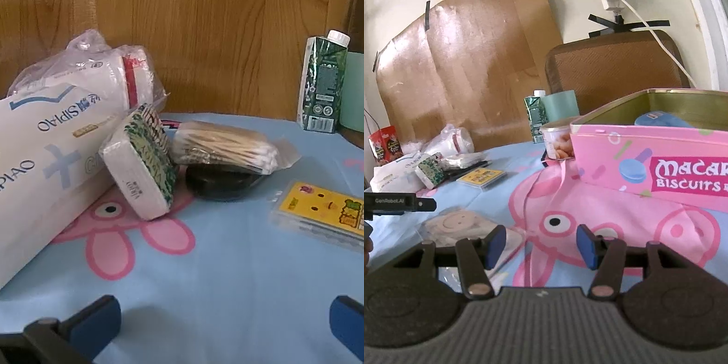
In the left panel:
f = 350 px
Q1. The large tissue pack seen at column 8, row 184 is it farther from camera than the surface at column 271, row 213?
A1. no

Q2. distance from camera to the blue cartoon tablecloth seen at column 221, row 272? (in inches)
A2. around 6.9 in

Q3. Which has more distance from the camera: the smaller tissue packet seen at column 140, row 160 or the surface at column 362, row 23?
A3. the surface at column 362, row 23

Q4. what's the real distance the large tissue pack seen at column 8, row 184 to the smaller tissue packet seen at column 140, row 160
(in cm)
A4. around 7.6 cm

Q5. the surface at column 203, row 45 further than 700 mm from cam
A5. no

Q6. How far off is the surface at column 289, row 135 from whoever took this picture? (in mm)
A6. around 374 mm

